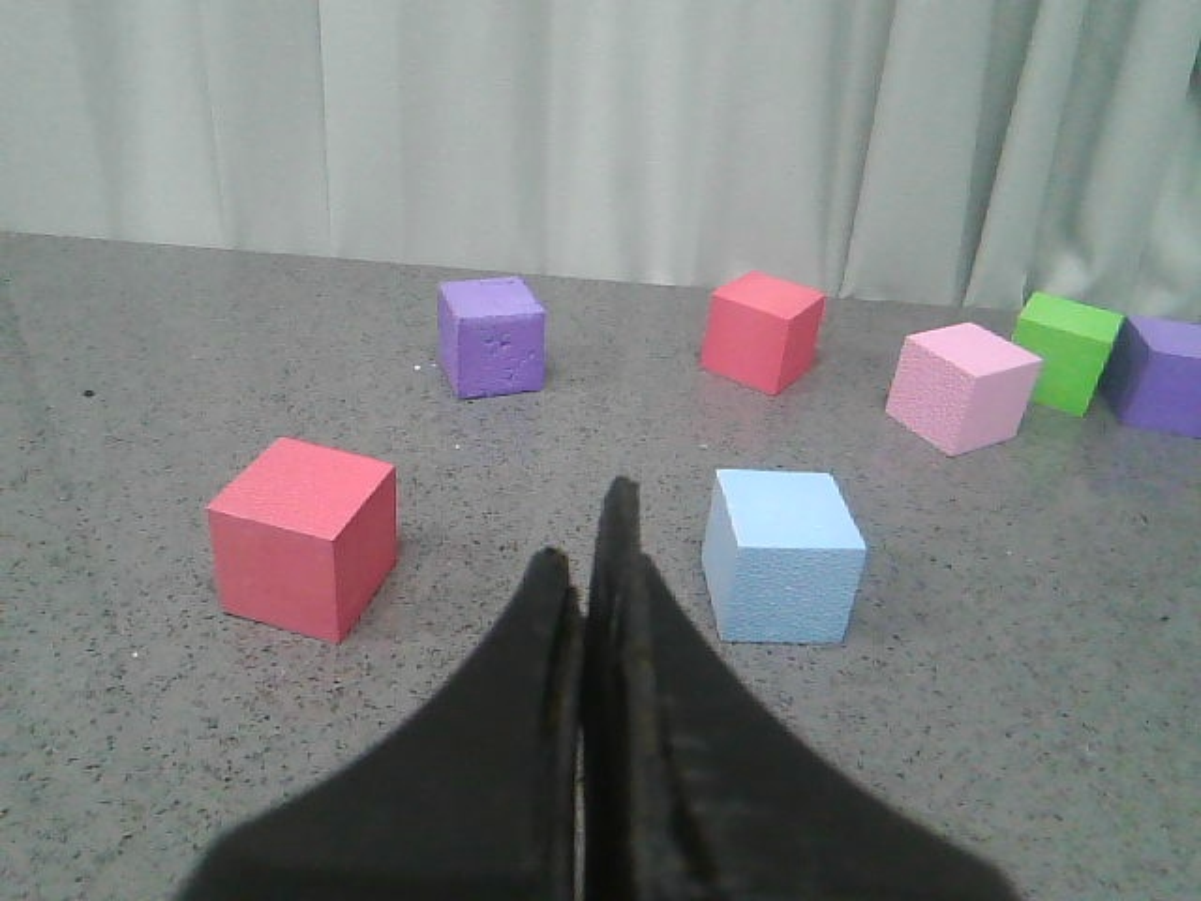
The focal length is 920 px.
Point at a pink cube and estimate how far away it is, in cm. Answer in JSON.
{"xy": [303, 530], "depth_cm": 39.2}
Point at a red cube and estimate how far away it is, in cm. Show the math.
Location: (764, 320)
Edges: (746, 384), (777, 278)
Apparent size = √((777 - 746)² + (384 - 278)²) = 110 px
True size ≈ 8.1 cm
Distance from the camera = focal length · true size / apparent size = 920 · 8.1 / 110 = 67.7 cm
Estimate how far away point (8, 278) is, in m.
0.715
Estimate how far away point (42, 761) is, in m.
0.358
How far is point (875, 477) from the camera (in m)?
0.571
